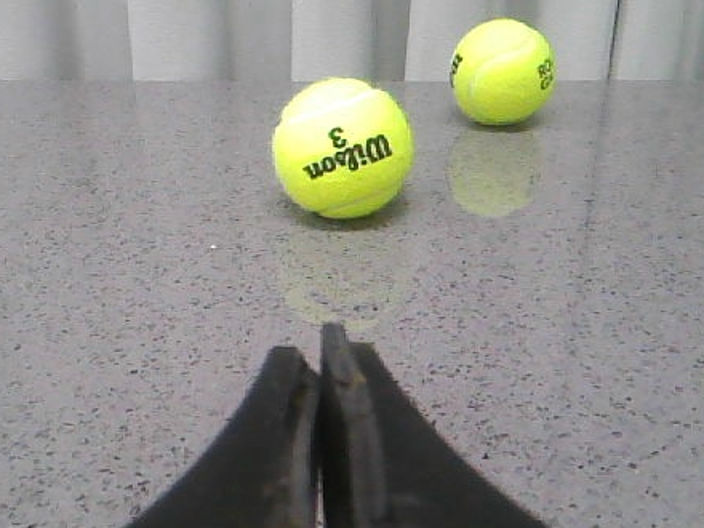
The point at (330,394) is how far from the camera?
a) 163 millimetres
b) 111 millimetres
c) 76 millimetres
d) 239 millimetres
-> b
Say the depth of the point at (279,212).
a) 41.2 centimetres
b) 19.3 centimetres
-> a
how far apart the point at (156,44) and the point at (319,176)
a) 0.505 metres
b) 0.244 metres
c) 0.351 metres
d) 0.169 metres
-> c
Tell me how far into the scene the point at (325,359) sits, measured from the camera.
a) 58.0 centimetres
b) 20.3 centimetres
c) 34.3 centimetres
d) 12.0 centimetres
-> d
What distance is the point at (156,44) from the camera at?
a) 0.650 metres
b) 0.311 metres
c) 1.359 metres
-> a
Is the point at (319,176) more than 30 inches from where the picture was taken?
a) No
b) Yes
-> a
